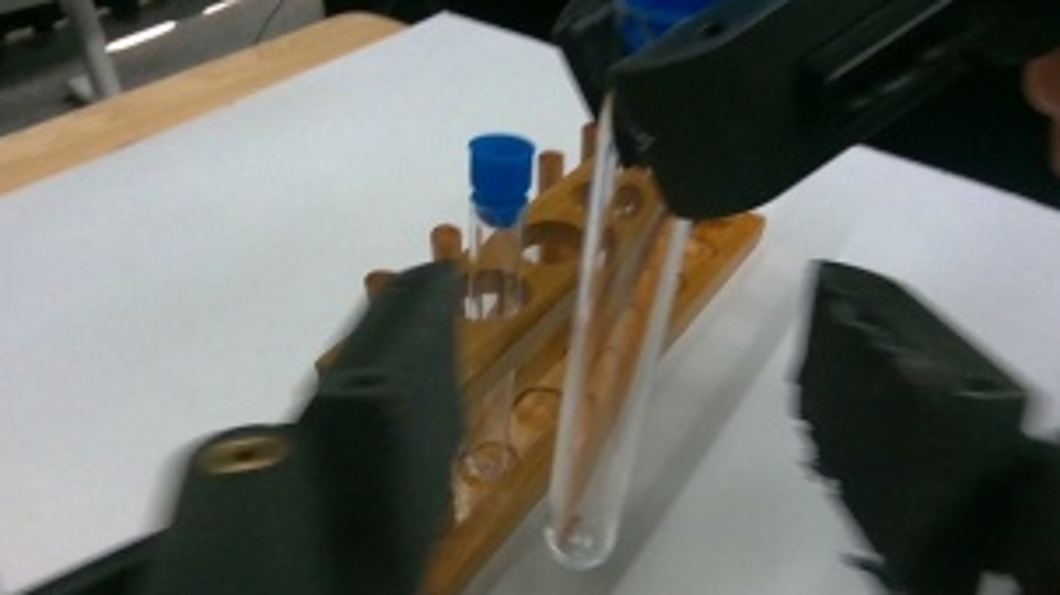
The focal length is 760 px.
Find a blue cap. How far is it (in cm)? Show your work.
Pixel: (498, 148)
Endpoints: (502, 134), (502, 225)
Apparent size = 225 - 134 = 91 px
Actual size ~ 2.2 cm
Distance from the camera = focal length * actual size / apparent size = 760 * 2.2 / 91 = 18.4 cm
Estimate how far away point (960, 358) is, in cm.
7.7
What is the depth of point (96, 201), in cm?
37.1
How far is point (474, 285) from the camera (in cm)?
20.5
